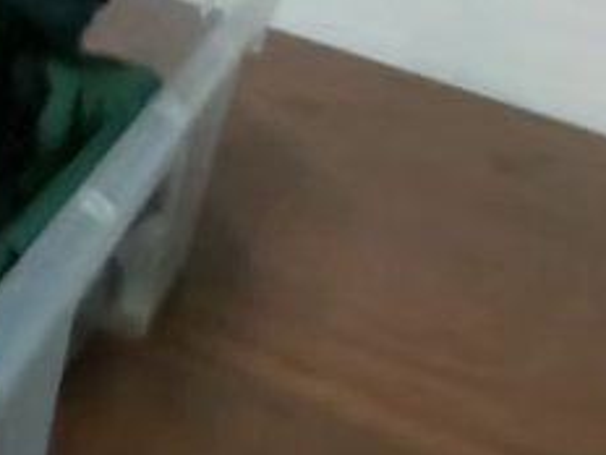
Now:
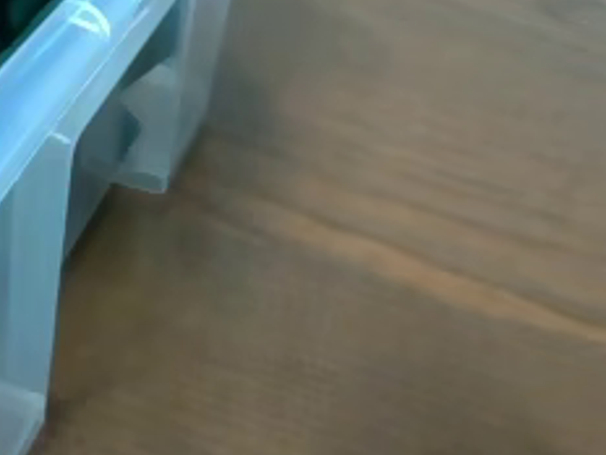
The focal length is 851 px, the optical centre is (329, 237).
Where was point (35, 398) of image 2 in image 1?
out of view
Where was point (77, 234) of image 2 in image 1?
[64, 376]
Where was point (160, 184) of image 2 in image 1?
[141, 327]
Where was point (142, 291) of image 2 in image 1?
[121, 430]
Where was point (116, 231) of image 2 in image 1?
[97, 371]
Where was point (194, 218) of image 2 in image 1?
[172, 360]
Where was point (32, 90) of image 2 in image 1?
[50, 274]
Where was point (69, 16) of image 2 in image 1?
[83, 203]
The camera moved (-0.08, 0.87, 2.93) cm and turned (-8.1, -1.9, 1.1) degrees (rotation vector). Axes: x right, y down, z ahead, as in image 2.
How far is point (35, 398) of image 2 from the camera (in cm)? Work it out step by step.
Same point in image 1: out of view, so can't triangulate
Depth by eye: about 23.3 cm
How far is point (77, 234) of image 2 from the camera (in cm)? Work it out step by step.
Same point in image 1: (64, 376)
Lens distortion: small
With the camera's turn undone = (64, 376) rotated by (8.1, 1.9, -1.1) degrees = (99, 258)
Parallax in y = 258 - 234 = 24 px
Pixels from centre = 258 - 237 = 21 px
Depth = (focal length * move down - pixels from centre * move ahead) / parallax = (851 * 0.87 - 21 * 2.93) / 24 = (740.37 - 61.53) / 24 = 678.84 / 24 = 28.3 cm
